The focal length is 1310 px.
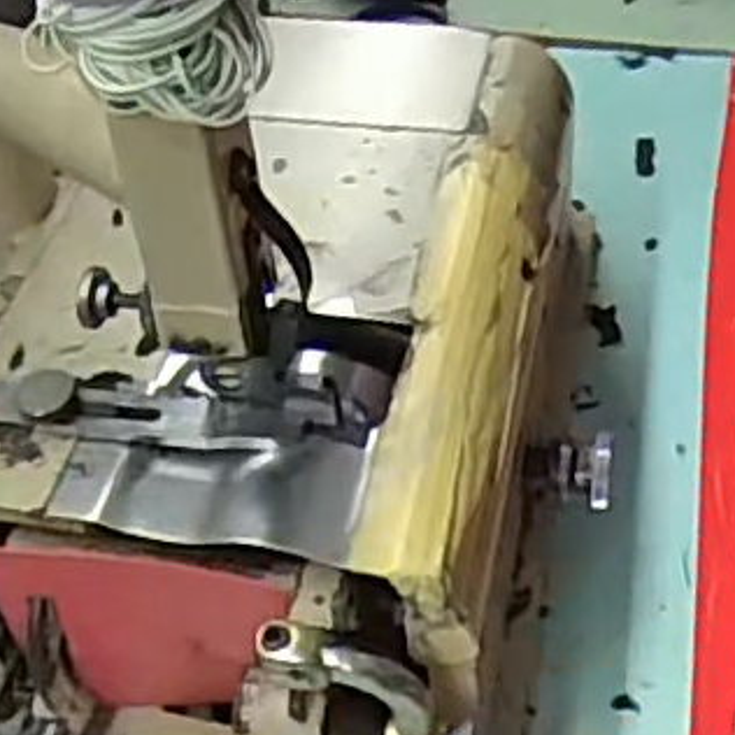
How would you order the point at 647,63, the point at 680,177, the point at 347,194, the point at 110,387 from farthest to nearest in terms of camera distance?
1. the point at 647,63
2. the point at 680,177
3. the point at 347,194
4. the point at 110,387

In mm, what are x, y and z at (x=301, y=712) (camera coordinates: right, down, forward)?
(-25, 126, 498)

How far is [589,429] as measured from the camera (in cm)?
68.8

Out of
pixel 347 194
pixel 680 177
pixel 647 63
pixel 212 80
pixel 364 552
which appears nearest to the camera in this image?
pixel 212 80

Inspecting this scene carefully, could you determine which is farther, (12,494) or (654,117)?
(654,117)

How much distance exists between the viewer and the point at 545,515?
2.105 feet

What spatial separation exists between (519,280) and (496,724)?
7.49 inches

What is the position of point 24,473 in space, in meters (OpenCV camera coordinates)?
(-0.132, 0.040, 0.505)

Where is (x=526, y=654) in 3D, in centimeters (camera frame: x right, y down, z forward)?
(7.0, 12.5, 59.4)

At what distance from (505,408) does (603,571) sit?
0.127m

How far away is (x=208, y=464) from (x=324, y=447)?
0.045 m

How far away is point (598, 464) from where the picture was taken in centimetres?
60.8

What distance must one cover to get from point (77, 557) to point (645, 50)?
60.1 cm

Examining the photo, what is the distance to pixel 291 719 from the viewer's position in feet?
1.640

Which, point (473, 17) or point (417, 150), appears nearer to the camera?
point (417, 150)

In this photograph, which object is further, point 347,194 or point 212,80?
point 347,194

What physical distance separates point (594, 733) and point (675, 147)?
40.1 centimetres

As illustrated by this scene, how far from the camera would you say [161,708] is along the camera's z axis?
57.6 cm

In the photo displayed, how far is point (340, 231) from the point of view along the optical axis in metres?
0.585

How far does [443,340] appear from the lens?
1.754ft

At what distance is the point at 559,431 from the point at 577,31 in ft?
1.228

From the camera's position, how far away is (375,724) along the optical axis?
50.7 centimetres

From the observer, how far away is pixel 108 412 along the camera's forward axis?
20.15 inches
